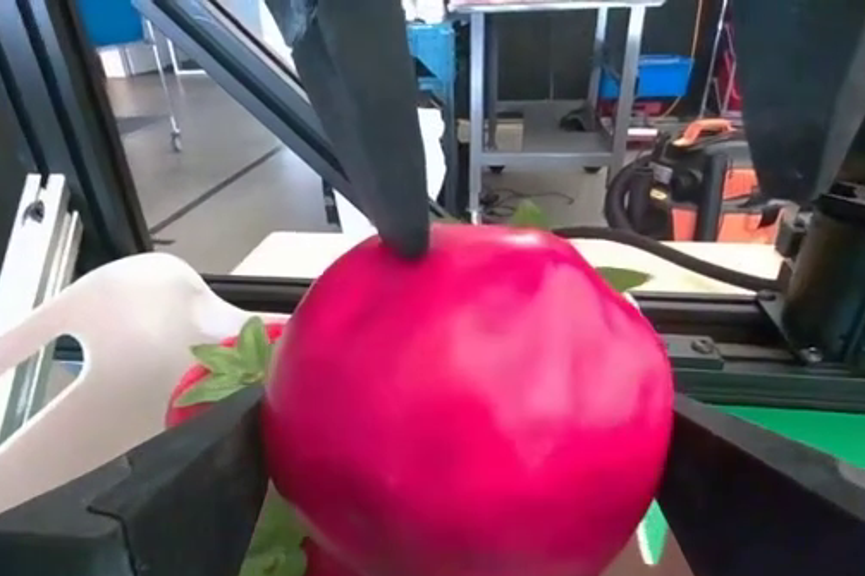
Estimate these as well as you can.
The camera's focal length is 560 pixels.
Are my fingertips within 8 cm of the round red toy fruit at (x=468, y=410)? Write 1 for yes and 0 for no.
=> 1
